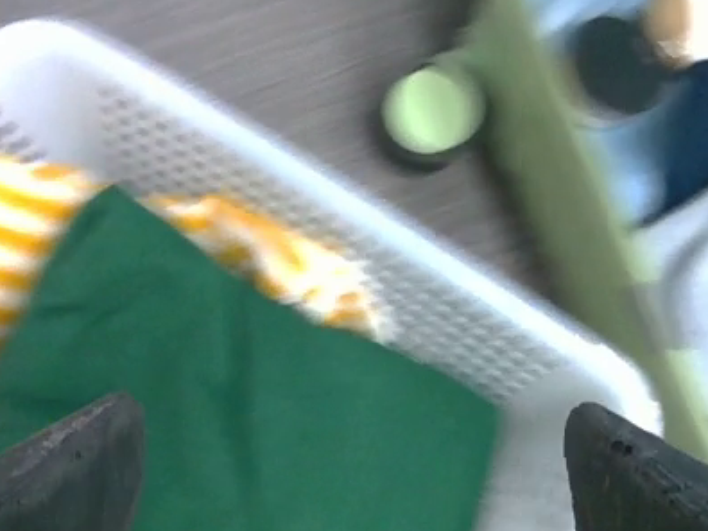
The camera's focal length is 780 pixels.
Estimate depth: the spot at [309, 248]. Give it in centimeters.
Around 35.8 centimeters.
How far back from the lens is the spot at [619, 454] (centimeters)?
Around 11.3 centimeters.
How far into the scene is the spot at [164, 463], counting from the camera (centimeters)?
Around 31.9 centimeters.
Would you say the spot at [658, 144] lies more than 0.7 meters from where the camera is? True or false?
False.
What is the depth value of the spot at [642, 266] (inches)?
Around 13.0 inches.
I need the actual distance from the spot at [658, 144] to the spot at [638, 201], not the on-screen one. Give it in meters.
Around 0.036 meters.
